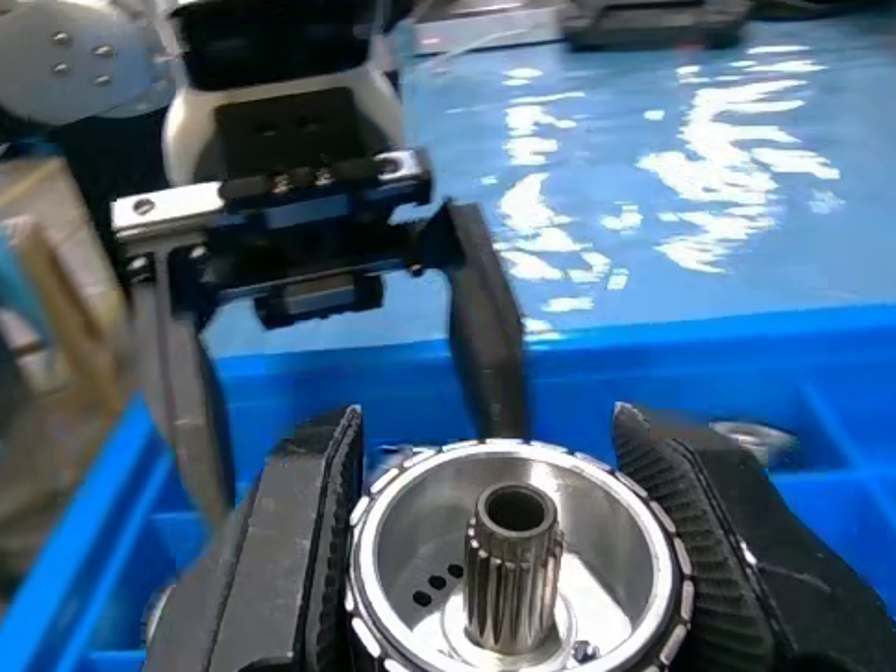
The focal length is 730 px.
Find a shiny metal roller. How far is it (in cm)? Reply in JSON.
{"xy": [513, 582], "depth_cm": 6.7}
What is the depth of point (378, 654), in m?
0.07
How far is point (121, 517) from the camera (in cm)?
22.1
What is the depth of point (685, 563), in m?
0.07
